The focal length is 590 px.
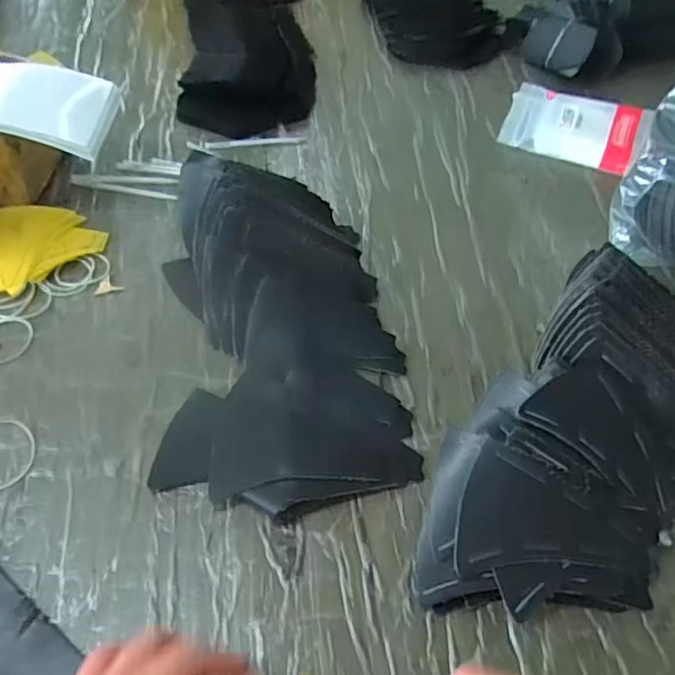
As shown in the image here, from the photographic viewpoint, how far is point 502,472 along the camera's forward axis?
381 mm

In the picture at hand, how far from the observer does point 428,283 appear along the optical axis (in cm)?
54.3

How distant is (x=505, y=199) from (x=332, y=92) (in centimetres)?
25.3

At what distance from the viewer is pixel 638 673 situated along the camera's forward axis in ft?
1.18

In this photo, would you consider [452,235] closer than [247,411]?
No

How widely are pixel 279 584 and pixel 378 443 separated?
12.0 cm

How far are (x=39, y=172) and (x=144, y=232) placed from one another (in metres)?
0.11

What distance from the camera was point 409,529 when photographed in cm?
40.8

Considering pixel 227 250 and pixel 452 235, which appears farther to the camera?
pixel 452 235

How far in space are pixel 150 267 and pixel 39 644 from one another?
1.010 feet

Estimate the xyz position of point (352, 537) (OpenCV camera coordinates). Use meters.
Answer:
(0.010, 0.136, 0.404)

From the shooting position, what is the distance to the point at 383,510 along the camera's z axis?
0.41 meters

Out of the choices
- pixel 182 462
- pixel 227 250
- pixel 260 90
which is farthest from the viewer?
pixel 260 90

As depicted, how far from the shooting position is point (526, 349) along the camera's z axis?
504 millimetres

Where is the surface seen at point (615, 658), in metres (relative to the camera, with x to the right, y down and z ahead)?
(0.171, 0.197, 0.364)

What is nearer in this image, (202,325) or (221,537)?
(221,537)

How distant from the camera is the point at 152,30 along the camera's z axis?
29.79 inches

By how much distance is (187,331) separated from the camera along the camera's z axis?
501mm

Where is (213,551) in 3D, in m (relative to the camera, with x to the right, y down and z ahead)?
(-0.082, 0.143, 0.394)

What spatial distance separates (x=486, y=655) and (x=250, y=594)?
15.1 centimetres

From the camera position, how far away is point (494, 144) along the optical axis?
662 millimetres

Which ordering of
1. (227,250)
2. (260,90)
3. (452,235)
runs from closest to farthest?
(227,250) → (452,235) → (260,90)

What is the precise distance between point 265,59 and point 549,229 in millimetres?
365
